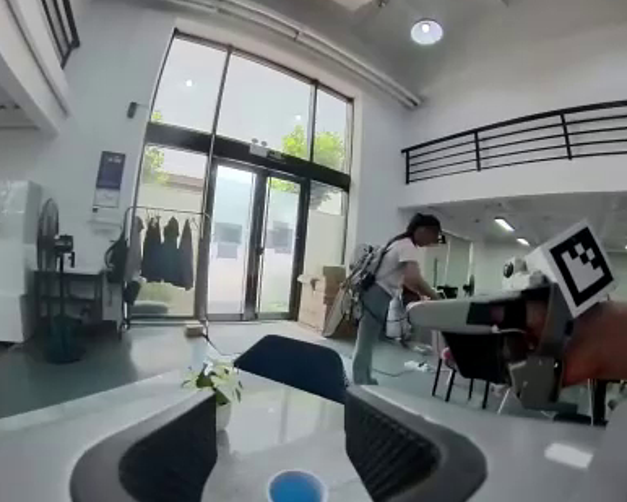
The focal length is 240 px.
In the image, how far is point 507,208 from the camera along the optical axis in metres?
4.211

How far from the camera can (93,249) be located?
2165 mm

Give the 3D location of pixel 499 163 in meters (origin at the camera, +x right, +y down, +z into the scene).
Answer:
(3.225, -1.537, 3.681)

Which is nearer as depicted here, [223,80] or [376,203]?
[223,80]

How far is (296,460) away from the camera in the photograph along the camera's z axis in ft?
1.131

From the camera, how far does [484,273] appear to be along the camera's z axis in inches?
197.22

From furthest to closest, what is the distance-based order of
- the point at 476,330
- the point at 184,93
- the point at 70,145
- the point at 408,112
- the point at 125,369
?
the point at 408,112 → the point at 184,93 → the point at 70,145 → the point at 125,369 → the point at 476,330

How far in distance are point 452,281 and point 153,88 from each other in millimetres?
6460

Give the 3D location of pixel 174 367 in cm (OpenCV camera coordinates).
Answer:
(-124.7, 106.2, 185.8)

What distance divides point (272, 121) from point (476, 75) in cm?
410.6

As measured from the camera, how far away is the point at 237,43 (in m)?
3.304

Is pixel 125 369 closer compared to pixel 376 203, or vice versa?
pixel 125 369

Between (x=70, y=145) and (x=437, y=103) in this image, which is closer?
(x=70, y=145)

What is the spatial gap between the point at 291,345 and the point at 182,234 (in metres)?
2.465

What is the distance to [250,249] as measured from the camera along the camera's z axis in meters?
3.651

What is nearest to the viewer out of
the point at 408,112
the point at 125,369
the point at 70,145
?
the point at 125,369

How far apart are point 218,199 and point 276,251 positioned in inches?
48.26

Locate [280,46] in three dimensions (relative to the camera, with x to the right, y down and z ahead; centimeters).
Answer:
(-47.8, -352.1, 352.5)

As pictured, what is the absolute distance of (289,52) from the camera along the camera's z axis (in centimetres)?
363.0

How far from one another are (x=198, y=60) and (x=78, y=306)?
12.593 ft

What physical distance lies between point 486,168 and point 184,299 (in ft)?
17.594

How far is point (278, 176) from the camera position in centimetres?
391.6

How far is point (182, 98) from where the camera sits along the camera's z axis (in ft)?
9.681
